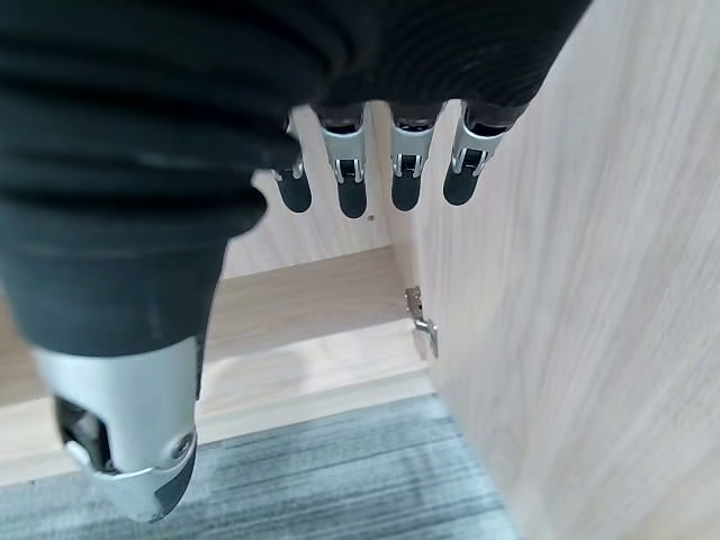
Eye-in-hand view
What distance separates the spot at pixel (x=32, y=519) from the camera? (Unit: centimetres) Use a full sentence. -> The range from the camera to the spot at pixel (x=32, y=519) is 46.5 cm.
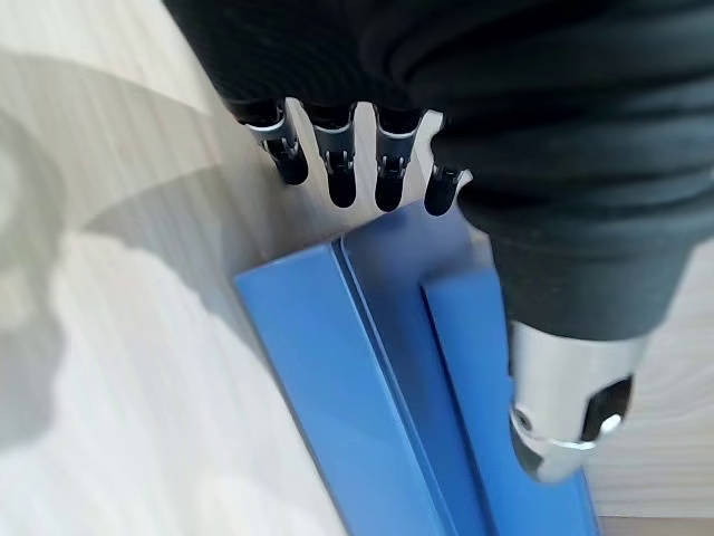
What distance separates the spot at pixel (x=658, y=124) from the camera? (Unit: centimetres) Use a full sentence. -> The range from the camera to the spot at pixel (x=658, y=124) is 4.4 cm.
